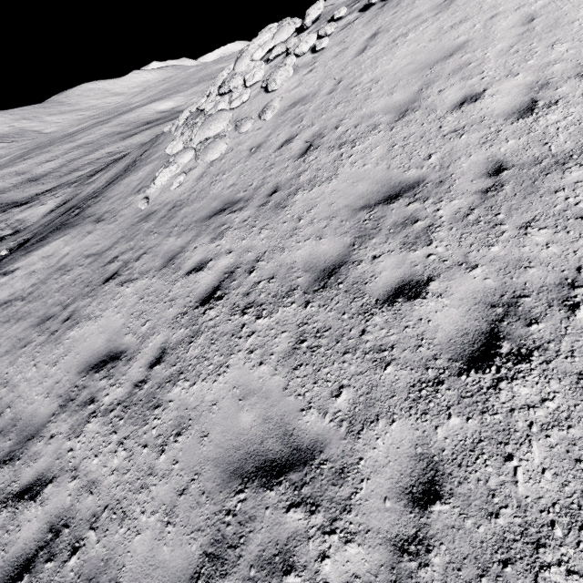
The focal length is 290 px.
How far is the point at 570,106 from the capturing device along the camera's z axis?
4.20 metres

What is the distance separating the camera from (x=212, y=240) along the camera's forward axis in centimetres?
639

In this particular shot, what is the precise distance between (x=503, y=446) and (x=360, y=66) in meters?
9.29

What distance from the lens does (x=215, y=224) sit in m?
6.82

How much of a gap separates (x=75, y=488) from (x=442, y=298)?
535 centimetres

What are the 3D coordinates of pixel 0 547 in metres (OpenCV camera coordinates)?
(-3.81, 3.36, 3.82)

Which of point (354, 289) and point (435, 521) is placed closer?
point (435, 521)

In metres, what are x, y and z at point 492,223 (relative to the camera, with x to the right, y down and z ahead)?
(2.50, -0.85, 3.63)

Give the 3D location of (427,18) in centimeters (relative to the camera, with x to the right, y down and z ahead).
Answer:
(355, -710, 759)

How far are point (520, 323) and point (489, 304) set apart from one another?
0.32 meters

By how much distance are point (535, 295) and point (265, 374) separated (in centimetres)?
306

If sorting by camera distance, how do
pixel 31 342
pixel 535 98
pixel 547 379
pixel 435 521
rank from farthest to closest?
pixel 31 342
pixel 535 98
pixel 547 379
pixel 435 521

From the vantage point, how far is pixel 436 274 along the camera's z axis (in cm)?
354

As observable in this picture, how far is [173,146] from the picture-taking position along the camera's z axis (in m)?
12.2

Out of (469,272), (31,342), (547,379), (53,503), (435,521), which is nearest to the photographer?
(435,521)

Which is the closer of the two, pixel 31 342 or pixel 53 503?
pixel 53 503

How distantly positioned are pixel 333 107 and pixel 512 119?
13.8 ft

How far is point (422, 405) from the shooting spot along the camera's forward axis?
2756 millimetres

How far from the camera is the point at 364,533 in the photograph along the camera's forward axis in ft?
7.80

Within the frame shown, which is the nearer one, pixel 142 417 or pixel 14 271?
pixel 142 417

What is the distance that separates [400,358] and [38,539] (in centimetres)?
500

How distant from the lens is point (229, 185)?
799cm

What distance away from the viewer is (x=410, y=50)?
7.14m
